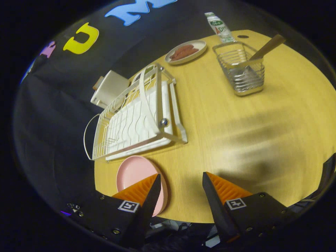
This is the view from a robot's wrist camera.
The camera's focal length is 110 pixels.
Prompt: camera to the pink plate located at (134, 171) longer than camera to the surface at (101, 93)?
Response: No.

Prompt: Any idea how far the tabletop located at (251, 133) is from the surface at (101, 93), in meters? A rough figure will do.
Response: 0.56m.

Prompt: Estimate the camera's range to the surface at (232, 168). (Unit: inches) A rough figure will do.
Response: 6in.

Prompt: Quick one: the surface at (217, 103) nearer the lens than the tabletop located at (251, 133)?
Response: No.

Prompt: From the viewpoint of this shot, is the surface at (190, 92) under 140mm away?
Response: No.

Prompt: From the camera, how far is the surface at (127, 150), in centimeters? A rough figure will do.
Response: 25cm.

